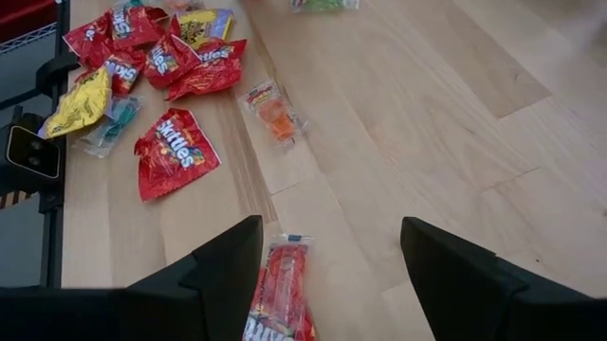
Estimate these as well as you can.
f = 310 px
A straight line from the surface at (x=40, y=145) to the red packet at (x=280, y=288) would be 26 centimeters long.
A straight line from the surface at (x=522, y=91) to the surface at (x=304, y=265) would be 22 centimeters long.
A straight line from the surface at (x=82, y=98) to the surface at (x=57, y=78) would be 11 centimeters long.
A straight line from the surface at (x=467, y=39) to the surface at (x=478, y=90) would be 6 centimeters long.
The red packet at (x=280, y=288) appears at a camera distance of 20 centimeters.
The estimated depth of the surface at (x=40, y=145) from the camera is 28 centimeters.
